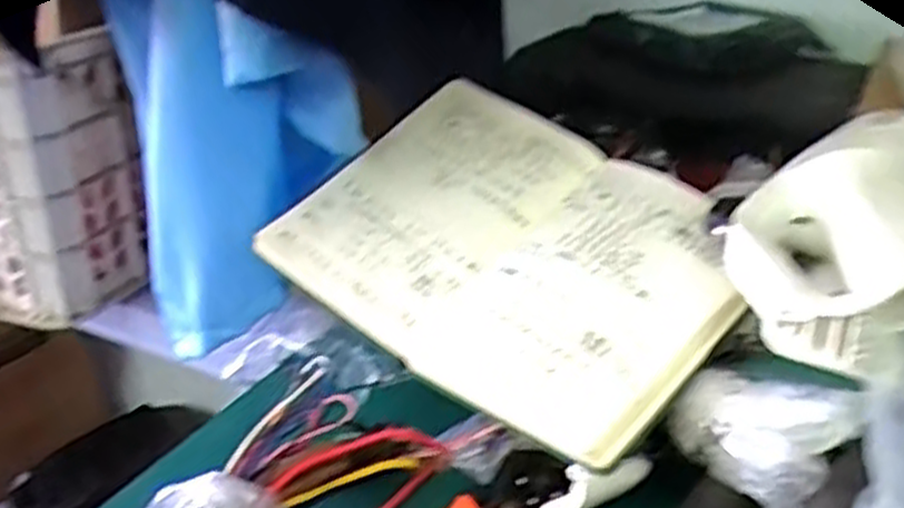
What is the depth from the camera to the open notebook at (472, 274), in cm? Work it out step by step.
Edges: (372, 143), (686, 380)
Actual size across the view ≈ 25.4 cm
Size in pixels = √((686 - 372)² + (380 - 143)²) = 393 px
Focal length ≈ 870 px
Depth = focal length · actual size / size in pixels = 870 · 25.4 / 393 = 56.2 cm
